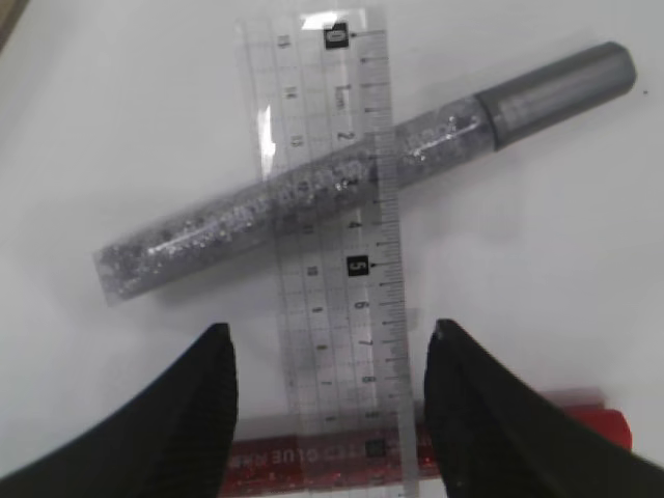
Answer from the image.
In this image, the depth of the point at (573, 156) is roughly 12.6 cm.
Seen from the camera, the point at (100, 298) lies at a depth of 13.2 cm.
The estimated depth of the point at (283, 276) from the camera is 11.8 cm.
The point at (62, 328) is at a depth of 13.4 cm.
In camera coordinates, the point at (88, 317) has a depth of 13.3 cm.
The point at (172, 56) is at a depth of 11.7 cm.
From the viewpoint of this photo, the point at (635, 128) is 12.5 cm away.
The actual distance between the point at (88, 317) and the point at (635, 128) is close to 14.5 cm.
